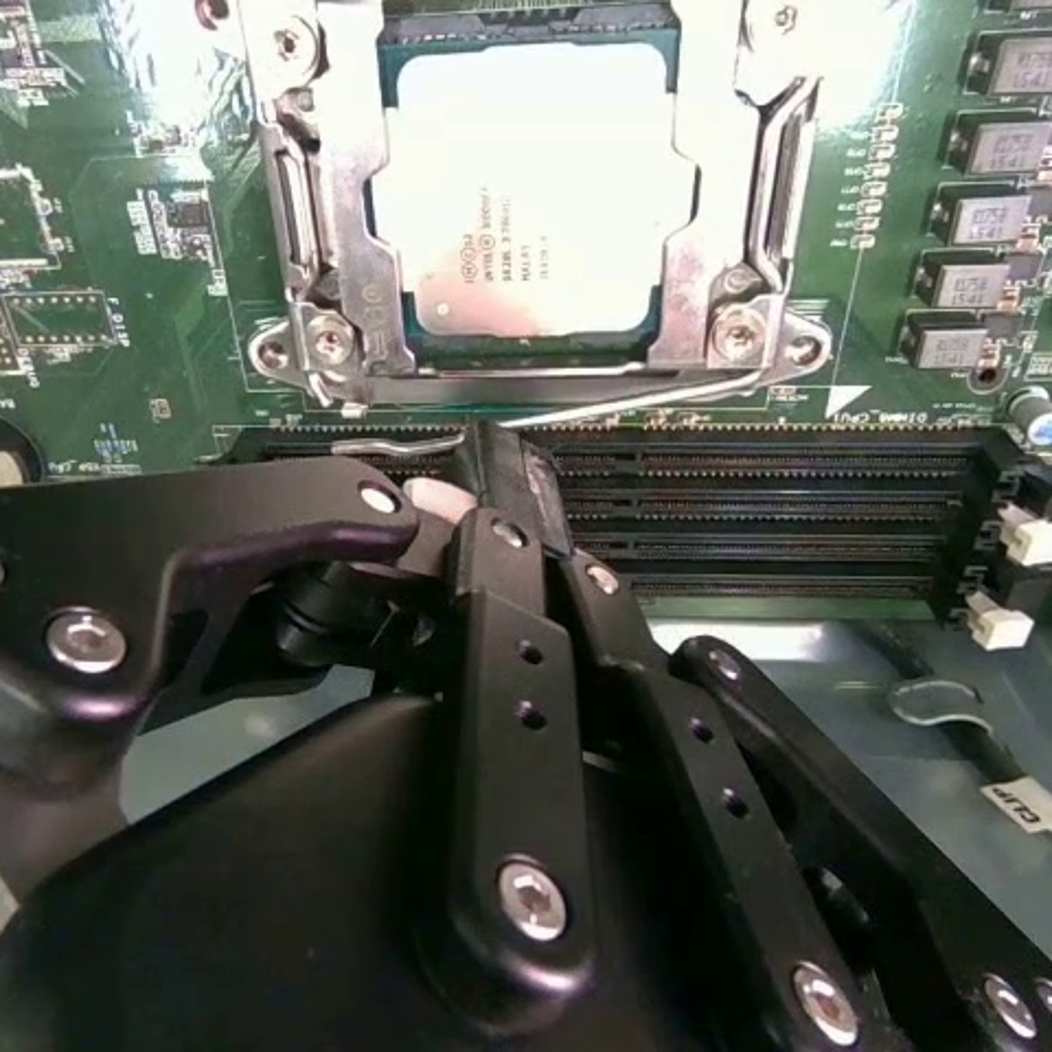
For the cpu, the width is 5.0 cm.
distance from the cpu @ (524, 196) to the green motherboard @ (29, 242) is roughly 9.0 cm
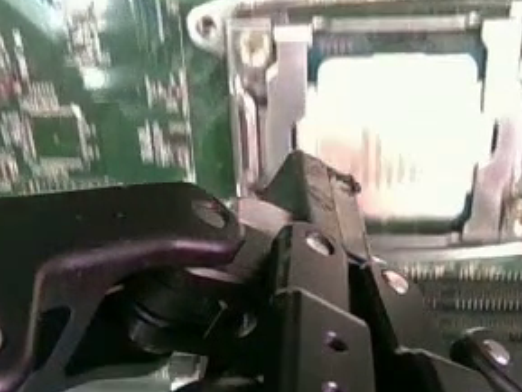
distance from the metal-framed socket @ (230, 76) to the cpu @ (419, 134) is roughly 5.1 cm
